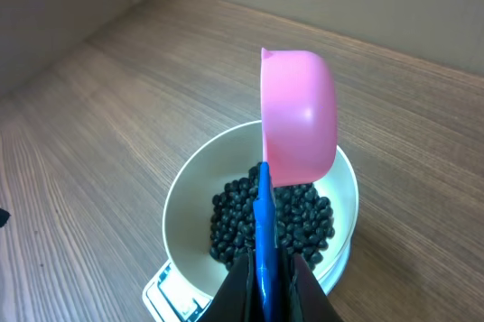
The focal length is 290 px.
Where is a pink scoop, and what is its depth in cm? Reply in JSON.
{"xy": [297, 84], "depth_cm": 12.8}
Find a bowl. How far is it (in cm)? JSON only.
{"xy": [218, 163], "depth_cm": 30.5}
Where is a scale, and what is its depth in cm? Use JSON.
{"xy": [177, 306], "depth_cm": 29.6}
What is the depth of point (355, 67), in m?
0.440
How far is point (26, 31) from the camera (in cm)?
66.3
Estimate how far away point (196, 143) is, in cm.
43.9
